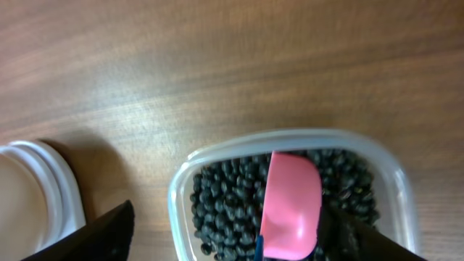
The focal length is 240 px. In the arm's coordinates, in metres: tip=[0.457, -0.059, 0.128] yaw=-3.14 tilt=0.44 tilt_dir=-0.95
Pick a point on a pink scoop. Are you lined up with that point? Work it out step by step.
Pink scoop: pixel (293, 189)
Where the gripper would land: (259, 169)
Offset right in the image ≈ 0.025 m
Offset up in the image ≈ -0.006 m
Image right, in the arm's axes = (cos(yaw), sin(yaw)) = (cos(-3.14), sin(-3.14)) = (-1.000, -0.002)
Image up, in the arm's axes = (-sin(yaw), cos(yaw)) = (0.002, -1.000)
Move = offset right × image right + offset up × image up = 0.025 × (-1.000, -0.002) + (-0.006) × (0.002, -1.000) = (-0.025, 0.006) m
Target = tip + move = (0.457, -0.059) + (-0.025, 0.006) = (0.432, -0.053) m
Distance to move = √((-0.025)² + 0.006²) = 0.026 m
Lined up (within 0.02 m)? 0.026 ≥ 0.02, so no
